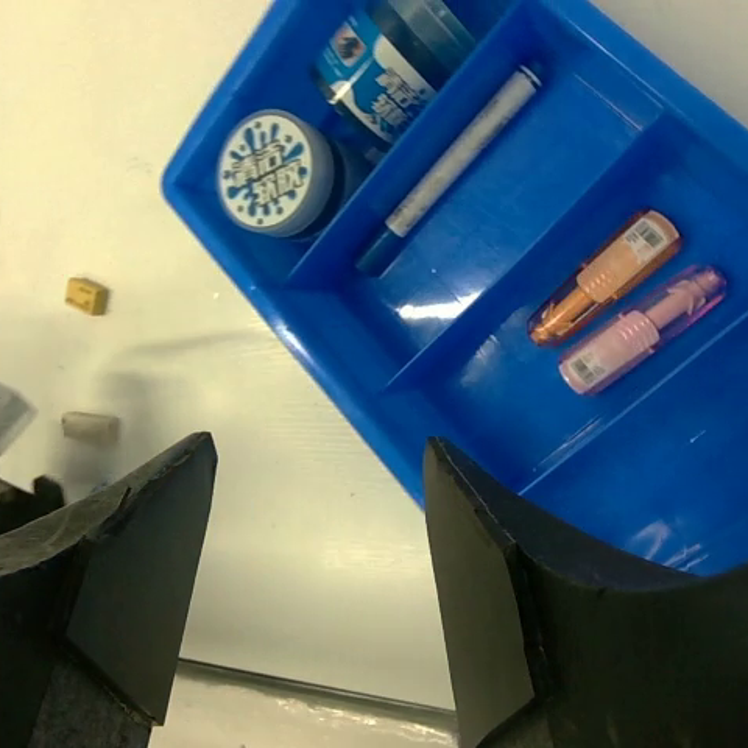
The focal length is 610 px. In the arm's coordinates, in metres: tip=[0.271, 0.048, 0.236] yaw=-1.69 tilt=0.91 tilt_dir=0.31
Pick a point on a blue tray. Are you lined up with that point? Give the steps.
Blue tray: pixel (691, 466)
Spot straight below the gripper: (517, 380)
Gap right in the image ≈ 0.086 m
Gap up in the image ≈ -0.040 m
Image right, in the arm's axes = (cos(yaw), sin(yaw)) = (cos(-1.69), sin(-1.69)) = (-0.119, -0.993)
Image up, in the arm's axes = (-sin(yaw), cos(yaw)) = (0.993, -0.119)
Move = gap right · image right + gap up · image up = 0.086 · (-0.119, -0.993) + (-0.040) · (0.993, -0.119) = (-0.050, -0.081) m
New position = tip + move = (0.271, 0.048) + (-0.050, -0.081) = (0.221, -0.033) m
Distance to move = √((-0.050)² + (-0.081)²) = 0.095 m
Lined up (within 0.02 m)? 0.095 ≥ 0.02, so no
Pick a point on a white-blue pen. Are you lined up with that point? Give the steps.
White-blue pen: pixel (521, 86)
Spot straight below the gripper: (517, 380)
Gap right in the image ≈ 0.003 m
Gap up in the image ≈ 0.152 m
Image right, in the arm's axes = (cos(yaw), sin(yaw)) = (cos(-1.69), sin(-1.69)) = (-0.119, -0.993)
Image up, in the arm's axes = (-sin(yaw), cos(yaw)) = (0.993, -0.119)
Move = gap right · image right + gap up · image up = 0.003 · (-0.119, -0.993) + 0.152 · (0.993, -0.119) = (0.151, -0.021) m
New position = tip + move = (0.271, 0.048) + (0.151, -0.021) = (0.422, 0.027) m
Distance to move = √(0.151² + (-0.021)²) = 0.152 m
Lined up (within 0.02 m)? 0.152 ≥ 0.02, so no
